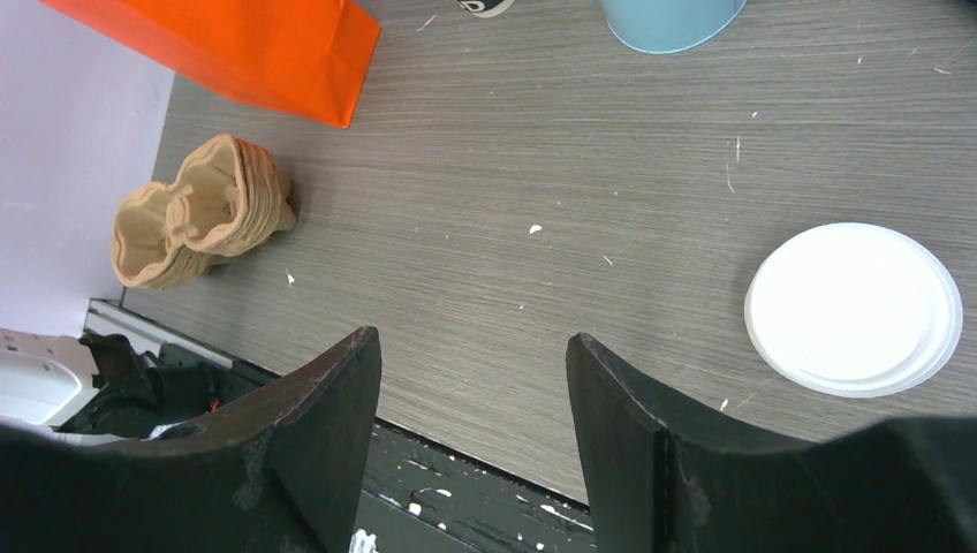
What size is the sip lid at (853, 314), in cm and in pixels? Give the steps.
Real size ≈ 9.2 cm
Opposite edges: (833, 394), (876, 226)
Size in the image = √((876 − 833)² + (394 − 226)²) = 173 px
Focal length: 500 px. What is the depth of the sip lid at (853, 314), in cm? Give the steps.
Distance from the camera = focal length × real size ÷ size in the image = 500 × 9.2 ÷ 173 = 26.6 cm
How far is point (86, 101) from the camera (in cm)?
67.0
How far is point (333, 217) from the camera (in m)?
0.508
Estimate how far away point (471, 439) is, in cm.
40.7
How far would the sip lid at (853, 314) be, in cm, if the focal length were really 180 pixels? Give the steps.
Distance from the camera = focal length × real size ÷ size in the image = 180 × 9.2 ÷ 173 = 9.6 cm
